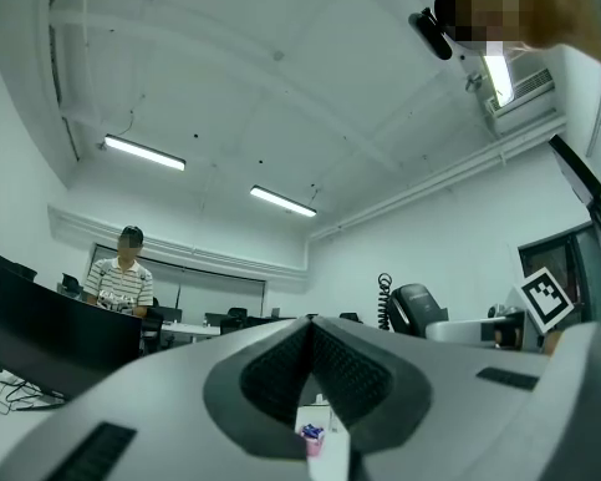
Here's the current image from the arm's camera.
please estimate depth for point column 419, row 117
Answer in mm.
Depth: 1909 mm.
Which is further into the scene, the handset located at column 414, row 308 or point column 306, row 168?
point column 306, row 168
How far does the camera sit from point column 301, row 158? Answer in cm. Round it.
It's 288 cm away.
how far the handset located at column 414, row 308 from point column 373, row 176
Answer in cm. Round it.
~343 cm
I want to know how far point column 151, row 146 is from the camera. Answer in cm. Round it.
That's 248 cm.
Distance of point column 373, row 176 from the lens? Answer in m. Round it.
3.16 m or so.
